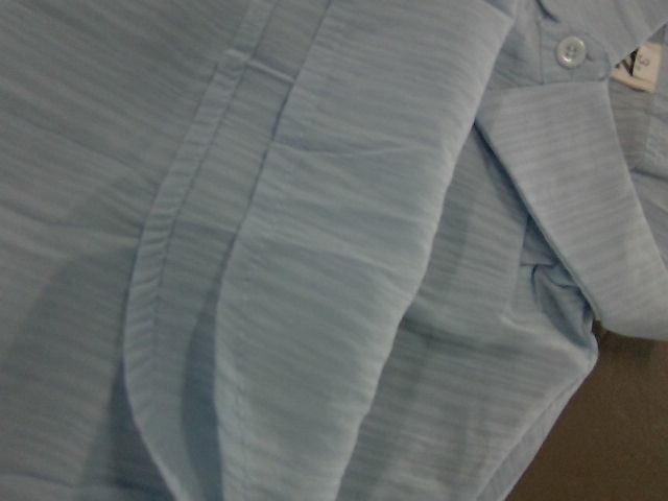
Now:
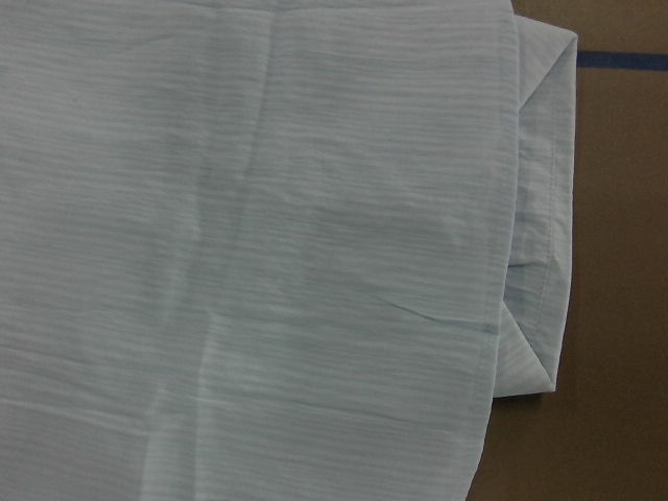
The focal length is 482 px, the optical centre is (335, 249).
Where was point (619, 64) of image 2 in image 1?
out of view
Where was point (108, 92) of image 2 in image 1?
out of view
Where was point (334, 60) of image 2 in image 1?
out of view
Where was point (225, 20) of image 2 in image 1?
out of view
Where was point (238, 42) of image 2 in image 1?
out of view
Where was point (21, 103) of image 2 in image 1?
out of view
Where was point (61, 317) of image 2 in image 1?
out of view
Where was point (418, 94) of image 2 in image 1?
out of view
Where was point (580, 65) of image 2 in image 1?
out of view
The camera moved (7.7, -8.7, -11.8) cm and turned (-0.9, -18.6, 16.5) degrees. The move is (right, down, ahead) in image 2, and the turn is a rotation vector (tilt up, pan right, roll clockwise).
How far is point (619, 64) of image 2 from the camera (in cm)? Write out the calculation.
In image 1: out of view, so can't triangulate
Estimated depth ~ 27.2 cm
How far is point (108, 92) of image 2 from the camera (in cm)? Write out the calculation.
In image 1: out of view, so can't triangulate
Estimated depth ~ 30.0 cm
